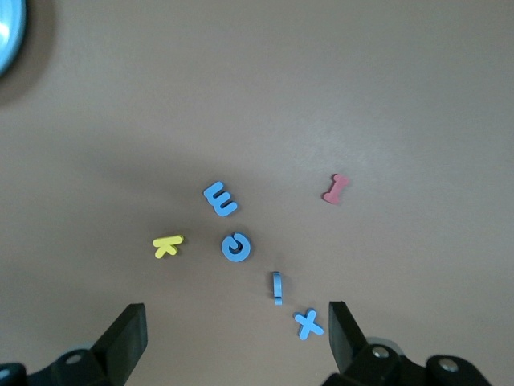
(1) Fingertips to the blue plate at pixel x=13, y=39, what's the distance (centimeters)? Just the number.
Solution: 36.7
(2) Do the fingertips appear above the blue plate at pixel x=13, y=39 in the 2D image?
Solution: no
